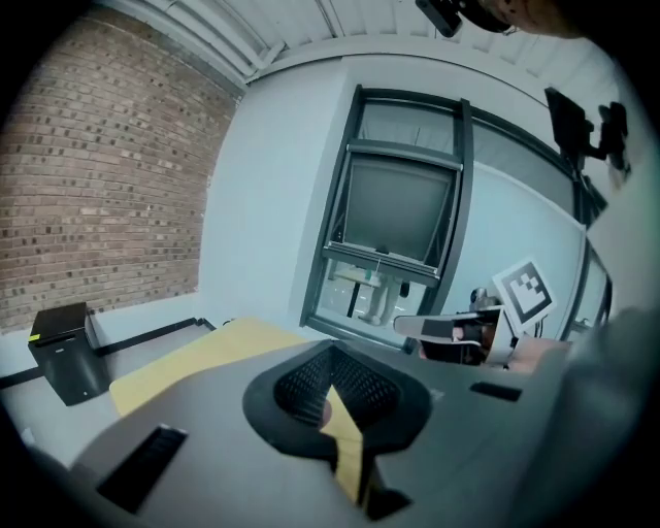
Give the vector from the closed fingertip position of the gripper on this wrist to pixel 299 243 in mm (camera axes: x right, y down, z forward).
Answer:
(-183, -176, 813)

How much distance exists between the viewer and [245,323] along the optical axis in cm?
60.6

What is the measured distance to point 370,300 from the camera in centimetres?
147.3

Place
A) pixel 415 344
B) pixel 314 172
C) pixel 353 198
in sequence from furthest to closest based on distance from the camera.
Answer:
pixel 353 198, pixel 415 344, pixel 314 172

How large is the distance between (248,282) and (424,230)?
1439 millimetres

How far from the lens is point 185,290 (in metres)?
1.252

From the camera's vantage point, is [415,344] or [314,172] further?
[415,344]

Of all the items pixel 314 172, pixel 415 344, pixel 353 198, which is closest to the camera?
pixel 314 172

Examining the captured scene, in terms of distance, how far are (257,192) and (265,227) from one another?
0.940 feet

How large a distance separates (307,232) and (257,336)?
0.669 meters

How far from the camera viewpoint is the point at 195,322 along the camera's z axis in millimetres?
1352

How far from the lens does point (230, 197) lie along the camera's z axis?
1.121 meters

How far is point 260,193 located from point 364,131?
3.575 feet

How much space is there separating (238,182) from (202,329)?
1.529 meters

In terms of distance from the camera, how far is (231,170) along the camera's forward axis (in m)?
1.114

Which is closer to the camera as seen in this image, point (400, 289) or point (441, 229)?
point (441, 229)

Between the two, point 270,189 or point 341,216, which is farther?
point 341,216

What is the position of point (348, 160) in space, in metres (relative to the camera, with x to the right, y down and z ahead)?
(0.150, -0.802, 1.068)

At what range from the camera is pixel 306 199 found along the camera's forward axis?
2.914ft

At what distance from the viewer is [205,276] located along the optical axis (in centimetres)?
131.2

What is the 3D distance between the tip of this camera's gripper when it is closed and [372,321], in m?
1.513

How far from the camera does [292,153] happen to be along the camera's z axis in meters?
0.904

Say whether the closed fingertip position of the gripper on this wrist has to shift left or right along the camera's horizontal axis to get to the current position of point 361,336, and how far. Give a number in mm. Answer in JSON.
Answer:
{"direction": "right", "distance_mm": 270}

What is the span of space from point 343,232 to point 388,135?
0.980m

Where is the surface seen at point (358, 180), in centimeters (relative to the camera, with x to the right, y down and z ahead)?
(25.0, -70.1, 120.8)

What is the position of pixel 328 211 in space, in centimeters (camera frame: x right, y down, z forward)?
(-0.1, -38.7, 111.6)

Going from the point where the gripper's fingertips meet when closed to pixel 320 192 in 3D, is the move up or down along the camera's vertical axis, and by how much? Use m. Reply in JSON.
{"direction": "up", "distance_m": 0.530}
